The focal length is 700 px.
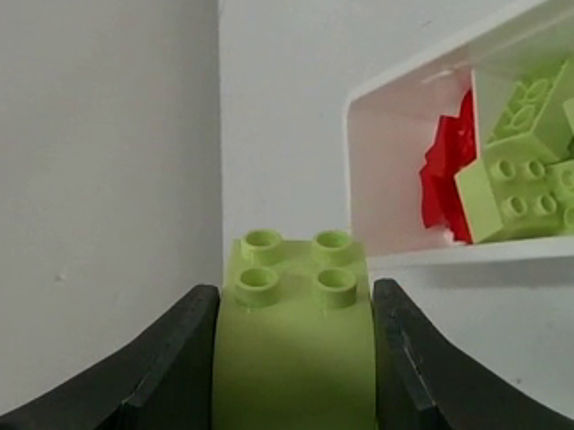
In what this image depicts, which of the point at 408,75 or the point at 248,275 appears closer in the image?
the point at 248,275

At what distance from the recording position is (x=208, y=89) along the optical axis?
0.870 metres

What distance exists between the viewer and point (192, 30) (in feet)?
2.853

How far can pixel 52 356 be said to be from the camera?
765mm

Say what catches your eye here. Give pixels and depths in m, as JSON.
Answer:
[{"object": "yellow-green lego brick", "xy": [294, 322], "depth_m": 0.136}]

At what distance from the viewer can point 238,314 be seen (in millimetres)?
138

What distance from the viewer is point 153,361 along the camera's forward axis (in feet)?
0.327

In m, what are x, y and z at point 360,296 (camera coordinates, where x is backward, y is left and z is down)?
(-0.142, -0.015, 0.017)

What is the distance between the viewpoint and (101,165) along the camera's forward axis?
807mm

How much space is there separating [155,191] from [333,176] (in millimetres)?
353

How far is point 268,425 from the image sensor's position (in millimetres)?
130

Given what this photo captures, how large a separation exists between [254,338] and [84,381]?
0.146 feet

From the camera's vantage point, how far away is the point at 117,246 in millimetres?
805

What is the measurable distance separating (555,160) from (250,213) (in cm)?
43.5

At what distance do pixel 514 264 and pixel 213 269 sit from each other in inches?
21.38

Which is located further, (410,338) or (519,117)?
(519,117)

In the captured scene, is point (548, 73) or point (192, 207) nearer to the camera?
point (548, 73)

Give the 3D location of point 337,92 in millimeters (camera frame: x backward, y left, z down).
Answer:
(-527, -38, -92)
